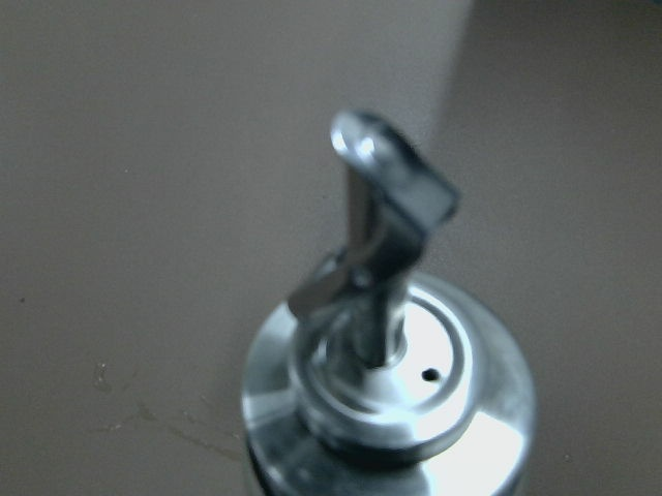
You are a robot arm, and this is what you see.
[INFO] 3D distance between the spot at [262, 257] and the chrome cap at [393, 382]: 12.2 cm.
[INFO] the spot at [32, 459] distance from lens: 22.1 cm.
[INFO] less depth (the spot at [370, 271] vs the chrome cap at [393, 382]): The spot at [370, 271].
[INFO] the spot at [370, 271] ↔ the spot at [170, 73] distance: 25.4 cm.
